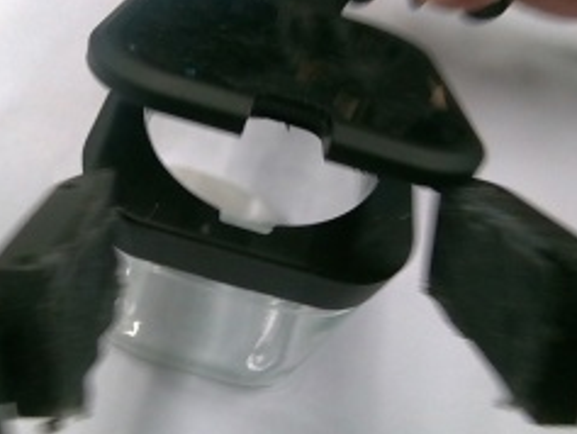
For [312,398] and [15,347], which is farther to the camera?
[312,398]

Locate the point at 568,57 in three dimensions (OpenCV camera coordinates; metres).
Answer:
(0.169, -0.098, 0.341)

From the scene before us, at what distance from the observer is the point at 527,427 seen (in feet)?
0.64

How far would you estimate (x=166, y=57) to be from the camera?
94 mm

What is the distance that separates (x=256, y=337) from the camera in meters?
0.18

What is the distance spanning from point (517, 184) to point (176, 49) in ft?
0.69

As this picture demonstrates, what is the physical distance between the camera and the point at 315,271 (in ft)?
0.34

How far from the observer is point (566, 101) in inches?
12.35

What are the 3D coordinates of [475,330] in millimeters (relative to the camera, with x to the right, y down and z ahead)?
(30, 18, 89)

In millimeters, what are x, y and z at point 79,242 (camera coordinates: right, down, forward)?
(-30, 4, 72)

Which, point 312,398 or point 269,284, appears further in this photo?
point 312,398

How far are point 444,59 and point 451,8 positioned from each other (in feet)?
0.19

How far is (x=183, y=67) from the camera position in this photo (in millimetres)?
93

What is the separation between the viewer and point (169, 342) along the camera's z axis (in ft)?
0.55

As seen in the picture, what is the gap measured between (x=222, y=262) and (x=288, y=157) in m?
0.13

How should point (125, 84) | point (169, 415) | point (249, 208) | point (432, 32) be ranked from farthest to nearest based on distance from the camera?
point (432, 32) → point (249, 208) → point (169, 415) → point (125, 84)

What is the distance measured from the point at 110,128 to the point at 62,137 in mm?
118

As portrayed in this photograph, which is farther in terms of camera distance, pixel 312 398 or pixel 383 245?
pixel 312 398

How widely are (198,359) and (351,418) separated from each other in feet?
0.17

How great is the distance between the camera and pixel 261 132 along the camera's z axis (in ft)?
0.77

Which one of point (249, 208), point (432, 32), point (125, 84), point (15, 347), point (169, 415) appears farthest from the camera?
point (432, 32)

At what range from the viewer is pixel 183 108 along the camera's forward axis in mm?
91

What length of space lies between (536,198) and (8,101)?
0.24 metres
